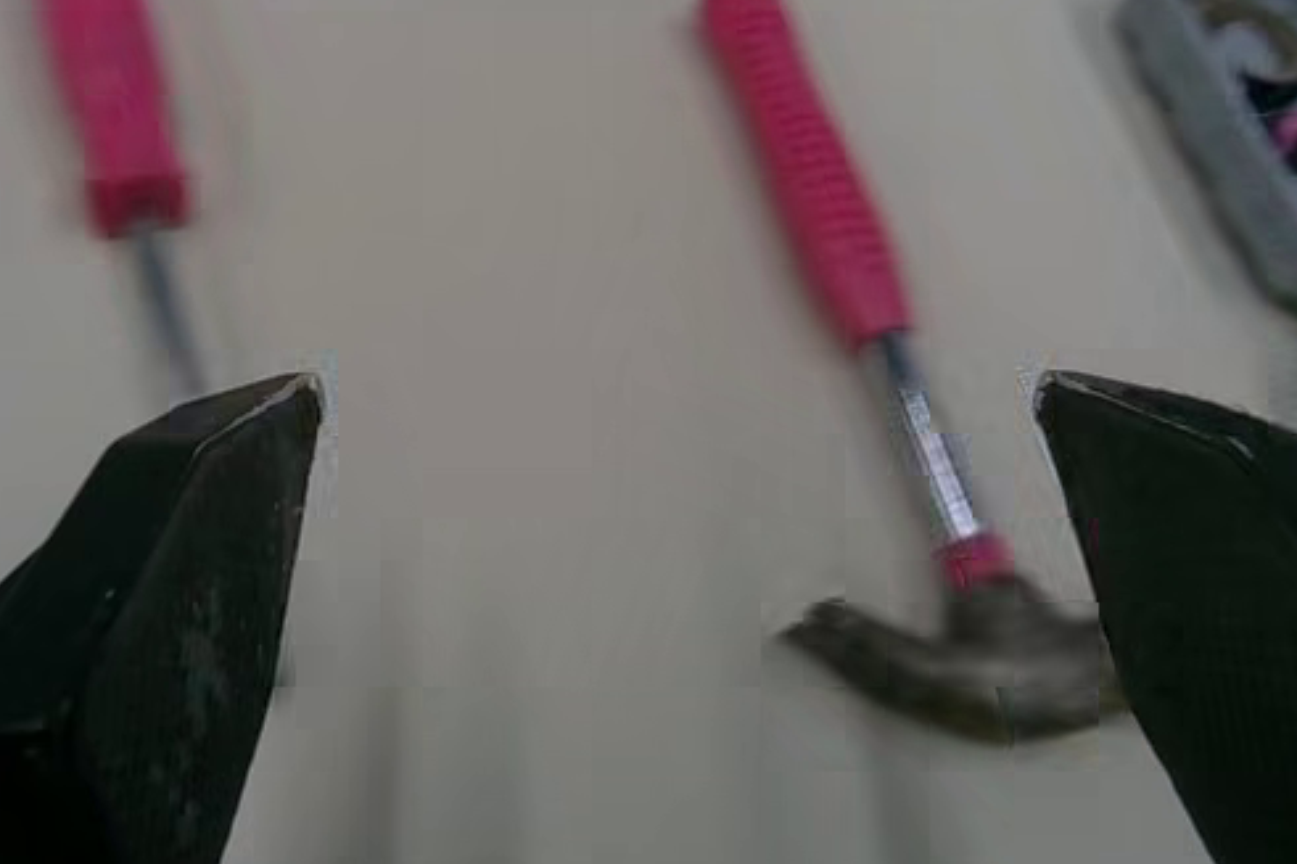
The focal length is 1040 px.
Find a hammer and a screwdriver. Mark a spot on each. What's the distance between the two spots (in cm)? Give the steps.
Hammer: pixel (1010, 669), depth ≈ 17.6 cm
Screwdriver: pixel (96, 22), depth ≈ 18.7 cm
Offset in the image plane ≈ 19.9 cm
Depth offset = 18.7 - 17.6 = 1.1 cm
Total distance = √(offset in the image plane² + depth offset²) = √(19.9² + 1.1²) = 19.9 cm
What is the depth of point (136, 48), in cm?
18.6
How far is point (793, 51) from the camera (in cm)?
24.1
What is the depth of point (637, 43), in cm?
24.3
